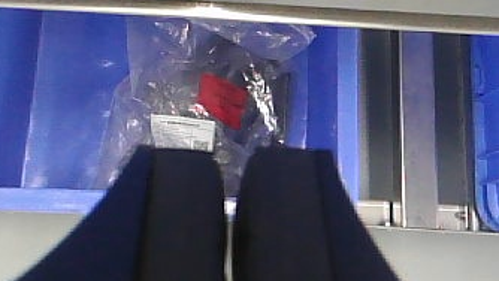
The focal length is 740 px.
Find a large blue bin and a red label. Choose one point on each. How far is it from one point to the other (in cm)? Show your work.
Large blue bin: at (44, 69), depth ≈ 84.5 cm
Red label: at (223, 99), depth ≈ 78.1 cm
Gap across the image ≈ 20.7 cm
Depth gap = 84.5 - 78.1 = 6.4 cm
Total distance = √(gap across the image² + depth gap²) = √(20.7² + 6.4²) = 21.7 cm
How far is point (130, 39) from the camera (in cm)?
79.0
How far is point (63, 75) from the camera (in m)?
0.846
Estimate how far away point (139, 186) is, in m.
0.102
